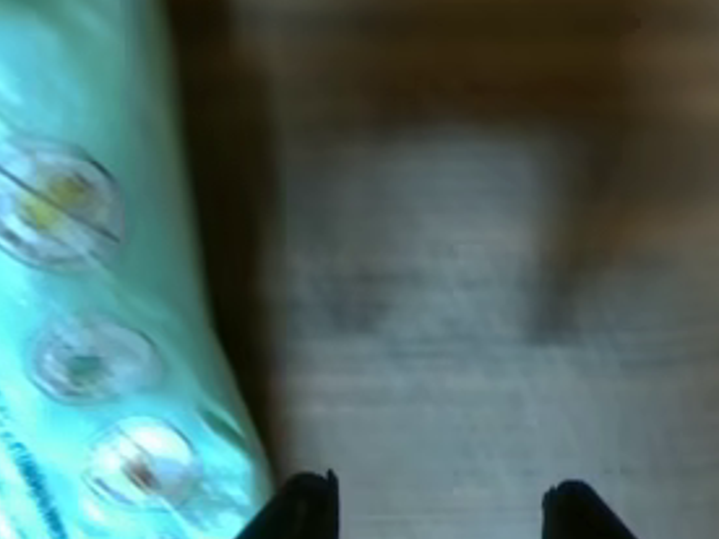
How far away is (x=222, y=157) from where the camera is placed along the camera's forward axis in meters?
0.10

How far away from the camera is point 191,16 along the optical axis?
93mm

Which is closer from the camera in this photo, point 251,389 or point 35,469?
point 35,469

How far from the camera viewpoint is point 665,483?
121mm

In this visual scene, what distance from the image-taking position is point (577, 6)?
88mm

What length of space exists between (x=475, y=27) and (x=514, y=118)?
1.2cm

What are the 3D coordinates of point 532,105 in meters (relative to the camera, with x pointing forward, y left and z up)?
(0.094, -0.020, 0.019)

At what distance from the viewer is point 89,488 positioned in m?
0.10

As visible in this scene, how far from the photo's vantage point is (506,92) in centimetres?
9.4

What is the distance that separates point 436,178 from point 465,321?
0.068 ft

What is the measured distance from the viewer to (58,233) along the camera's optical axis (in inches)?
3.13

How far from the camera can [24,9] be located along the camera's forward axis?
0.07 metres

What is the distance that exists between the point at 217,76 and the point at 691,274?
0.204 ft

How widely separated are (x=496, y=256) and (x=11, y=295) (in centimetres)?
5.4

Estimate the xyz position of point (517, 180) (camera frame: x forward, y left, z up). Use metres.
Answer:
(0.099, -0.019, 0.011)

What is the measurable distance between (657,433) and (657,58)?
54mm

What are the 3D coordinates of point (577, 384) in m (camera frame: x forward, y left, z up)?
(0.114, -0.030, -0.015)

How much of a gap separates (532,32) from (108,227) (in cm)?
4.8

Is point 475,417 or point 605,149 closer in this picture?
point 605,149

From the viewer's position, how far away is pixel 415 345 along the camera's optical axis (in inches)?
4.44

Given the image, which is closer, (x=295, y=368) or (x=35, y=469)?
(x=35, y=469)
